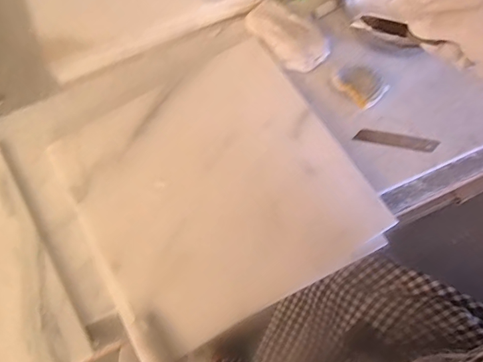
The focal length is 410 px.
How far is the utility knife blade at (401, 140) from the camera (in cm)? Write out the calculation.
Endpoints: (356, 133), (437, 147)
Physical span: about 10.2 cm
Span in pixels = sqrt((437 - 356)^2 + (147 - 133)^2) = 82 px
Depth = focal length * physical span / span in pixels = 410 * 10.2 / 82 = 51.0 cm
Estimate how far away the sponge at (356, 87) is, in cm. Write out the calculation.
Endpoints: (340, 68), (380, 99)
Physical span: about 6.4 cm
Span in pixels = sqrt((380 - 340)^2 + (99 - 68)^2) = 51 px
Depth = focal length * physical span / span in pixels = 410 * 6.4 / 51 = 51.5 cm
